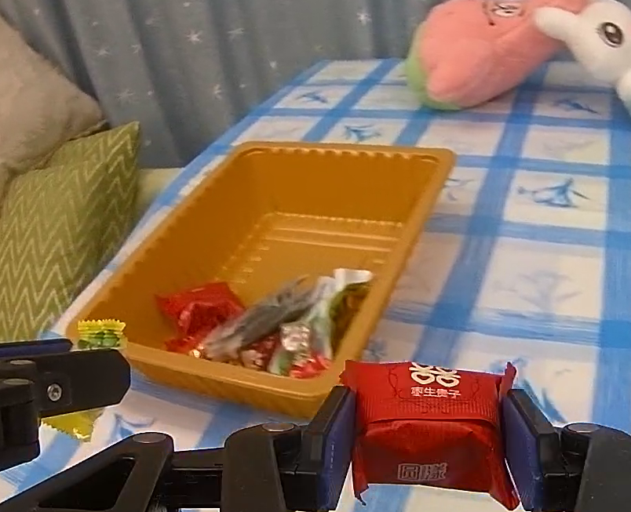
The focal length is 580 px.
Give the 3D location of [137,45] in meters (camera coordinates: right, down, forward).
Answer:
(-0.388, -0.436, 1.145)

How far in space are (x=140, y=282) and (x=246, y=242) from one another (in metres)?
0.13

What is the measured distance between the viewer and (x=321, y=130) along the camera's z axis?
70.0 centimetres

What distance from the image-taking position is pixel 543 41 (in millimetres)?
591

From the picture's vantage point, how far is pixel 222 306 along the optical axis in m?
0.43

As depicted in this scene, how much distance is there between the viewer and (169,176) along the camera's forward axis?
3.639ft

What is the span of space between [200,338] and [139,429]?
0.259ft

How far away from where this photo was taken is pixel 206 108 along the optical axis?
113.1 centimetres

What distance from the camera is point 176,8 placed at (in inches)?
39.23

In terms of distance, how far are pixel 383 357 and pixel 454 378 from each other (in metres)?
0.26

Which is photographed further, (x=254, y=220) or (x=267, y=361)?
(x=254, y=220)

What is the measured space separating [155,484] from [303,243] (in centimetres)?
44.2

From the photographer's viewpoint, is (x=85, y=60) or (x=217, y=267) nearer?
(x=217, y=267)

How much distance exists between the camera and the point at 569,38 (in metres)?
0.54

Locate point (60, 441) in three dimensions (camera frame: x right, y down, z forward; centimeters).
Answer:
(-19.2, 13.1, 38.6)

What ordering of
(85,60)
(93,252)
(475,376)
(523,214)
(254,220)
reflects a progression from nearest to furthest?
1. (475,376)
2. (523,214)
3. (254,220)
4. (93,252)
5. (85,60)

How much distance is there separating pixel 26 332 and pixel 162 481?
97.2 centimetres

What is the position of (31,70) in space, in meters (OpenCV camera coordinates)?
(-0.645, -0.398, 1.146)

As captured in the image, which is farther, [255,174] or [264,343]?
[255,174]

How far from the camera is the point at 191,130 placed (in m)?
1.24

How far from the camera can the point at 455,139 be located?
0.62m

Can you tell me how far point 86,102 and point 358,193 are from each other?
0.95 meters

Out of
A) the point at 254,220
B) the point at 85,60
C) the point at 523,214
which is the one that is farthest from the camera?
the point at 85,60
